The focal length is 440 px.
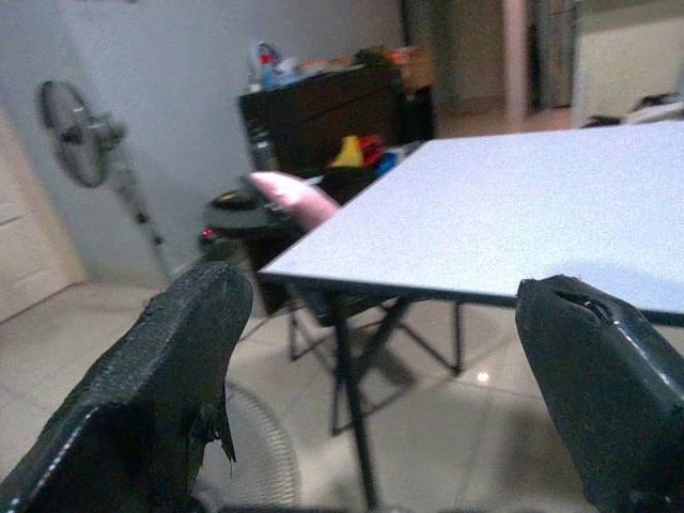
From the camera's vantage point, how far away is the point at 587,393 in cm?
7.4

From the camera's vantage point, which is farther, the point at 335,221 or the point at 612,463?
the point at 335,221

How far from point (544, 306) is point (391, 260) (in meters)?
0.46

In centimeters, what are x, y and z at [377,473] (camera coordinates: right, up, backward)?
(7.9, -49.0, -98.7)

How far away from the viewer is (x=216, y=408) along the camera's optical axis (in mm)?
81

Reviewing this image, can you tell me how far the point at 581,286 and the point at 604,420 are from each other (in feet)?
0.09

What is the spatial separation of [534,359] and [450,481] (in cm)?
97.8

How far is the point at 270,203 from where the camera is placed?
99.2 cm

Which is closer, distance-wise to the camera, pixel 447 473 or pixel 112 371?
pixel 112 371

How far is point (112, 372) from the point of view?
2.43 inches

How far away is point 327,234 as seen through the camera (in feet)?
2.24

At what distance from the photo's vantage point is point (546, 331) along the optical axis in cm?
8.8

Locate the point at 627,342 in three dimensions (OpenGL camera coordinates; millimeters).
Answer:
(45, -13, -68)

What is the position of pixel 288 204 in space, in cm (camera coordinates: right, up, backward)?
(-12.2, 11.9, -96.1)

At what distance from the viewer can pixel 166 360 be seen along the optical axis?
0.06 meters

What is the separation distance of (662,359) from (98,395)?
0.08 m

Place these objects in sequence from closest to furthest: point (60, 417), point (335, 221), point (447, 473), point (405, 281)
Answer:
point (60, 417) → point (405, 281) → point (335, 221) → point (447, 473)

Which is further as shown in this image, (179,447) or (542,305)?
(542,305)

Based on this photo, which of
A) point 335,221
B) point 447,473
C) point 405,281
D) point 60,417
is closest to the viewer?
point 60,417

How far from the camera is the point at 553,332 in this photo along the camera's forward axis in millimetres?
86

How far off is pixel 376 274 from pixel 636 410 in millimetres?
465

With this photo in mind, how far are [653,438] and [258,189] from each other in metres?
1.03

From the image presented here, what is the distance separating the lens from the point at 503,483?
90.5cm
